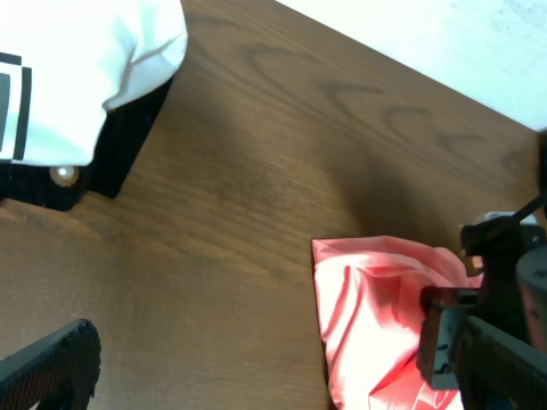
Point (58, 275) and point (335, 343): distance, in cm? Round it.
My estimate is 25 centimetres.
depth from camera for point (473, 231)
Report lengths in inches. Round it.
Its depth is about 11 inches.
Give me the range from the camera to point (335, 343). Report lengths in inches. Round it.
14 inches, roughly.
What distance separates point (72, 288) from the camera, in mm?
That's 293 millimetres.
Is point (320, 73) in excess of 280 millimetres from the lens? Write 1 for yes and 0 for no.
1
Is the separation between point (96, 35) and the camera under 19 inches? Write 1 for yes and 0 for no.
1
